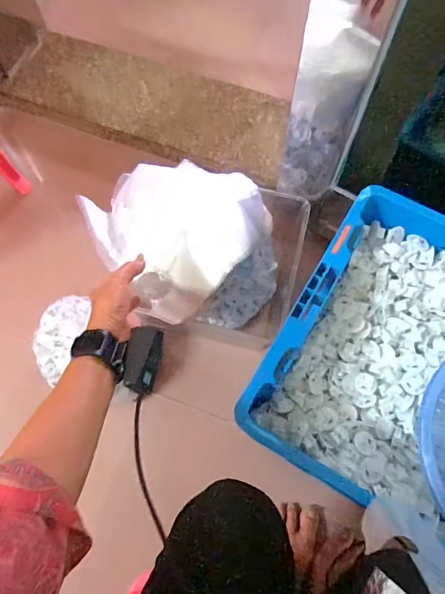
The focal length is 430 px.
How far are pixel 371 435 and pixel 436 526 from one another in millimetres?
133

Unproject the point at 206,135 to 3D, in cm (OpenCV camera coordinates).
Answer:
(-3.7, -37.3, 99.5)

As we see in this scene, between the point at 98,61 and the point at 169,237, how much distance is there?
702 millimetres

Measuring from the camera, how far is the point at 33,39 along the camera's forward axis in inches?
42.76

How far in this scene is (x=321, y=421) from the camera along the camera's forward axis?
1.981 ft

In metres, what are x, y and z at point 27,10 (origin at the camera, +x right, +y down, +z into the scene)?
(-0.478, -0.703, 1.064)

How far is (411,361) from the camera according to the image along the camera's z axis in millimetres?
617

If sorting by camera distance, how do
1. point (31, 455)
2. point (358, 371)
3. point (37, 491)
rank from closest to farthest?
point (37, 491)
point (31, 455)
point (358, 371)

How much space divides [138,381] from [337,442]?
12.74 inches

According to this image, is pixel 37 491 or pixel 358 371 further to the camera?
pixel 358 371

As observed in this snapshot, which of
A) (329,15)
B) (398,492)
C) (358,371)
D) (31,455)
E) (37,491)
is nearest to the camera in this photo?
(37,491)

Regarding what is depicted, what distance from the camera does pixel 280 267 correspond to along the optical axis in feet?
2.98

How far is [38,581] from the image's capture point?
0.872 ft

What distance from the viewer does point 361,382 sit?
635 mm

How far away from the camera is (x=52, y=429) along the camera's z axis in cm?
36.8

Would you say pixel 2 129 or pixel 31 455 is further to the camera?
pixel 2 129

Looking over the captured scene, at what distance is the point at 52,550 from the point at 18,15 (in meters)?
1.21

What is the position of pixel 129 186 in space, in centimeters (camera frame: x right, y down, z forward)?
(-14.5, -17.2, 66.8)

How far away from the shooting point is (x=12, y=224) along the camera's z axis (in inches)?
37.09

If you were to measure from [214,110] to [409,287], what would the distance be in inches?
25.38

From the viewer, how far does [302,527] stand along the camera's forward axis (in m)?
0.71

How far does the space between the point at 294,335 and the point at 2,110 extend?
1.00 meters

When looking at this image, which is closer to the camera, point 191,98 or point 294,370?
point 294,370
